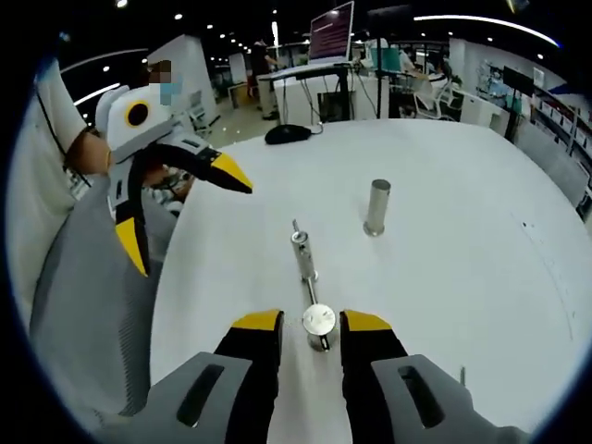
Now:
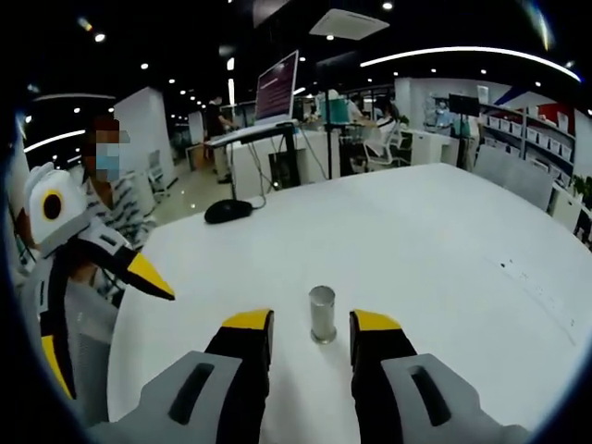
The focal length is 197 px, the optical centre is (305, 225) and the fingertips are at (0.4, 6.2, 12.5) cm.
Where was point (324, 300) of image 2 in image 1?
[382, 188]
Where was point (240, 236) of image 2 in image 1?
[301, 154]
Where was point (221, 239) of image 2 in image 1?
[280, 157]
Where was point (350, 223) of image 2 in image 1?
[399, 154]
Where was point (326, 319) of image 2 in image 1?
[380, 207]
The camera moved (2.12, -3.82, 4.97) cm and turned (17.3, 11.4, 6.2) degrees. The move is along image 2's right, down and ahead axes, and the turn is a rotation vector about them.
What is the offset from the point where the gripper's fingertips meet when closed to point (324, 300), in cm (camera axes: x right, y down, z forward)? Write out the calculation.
Same point in image 1: (382, 188)
Lens distortion: too large to triangulate
Estimated depth ~ 13.2 cm
Right of the camera ~ 1.4 cm
Down from the camera ~ 5.3 cm
From the fingertips = (right, down, depth) - fingertips = (1.4, 5.3, 13.2) - (0.4, 6.2, 12.5) = (1.0, -0.9, 0.7) cm
Between the fingers? maybe
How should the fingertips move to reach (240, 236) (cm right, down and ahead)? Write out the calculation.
Same point in image 1: (301, 154)
Lens distortion: too large to triangulate
Estimated depth ~ 33.4 cm
Right of the camera ~ -11.4 cm
Down from the camera ~ 1.9 cm
From the fingertips = (right, down, depth) - fingertips = (-11.4, 1.9, 33.4) - (0.4, 6.2, 12.5) = (-11.8, -4.3, 20.9) cm
Between the fingers? no
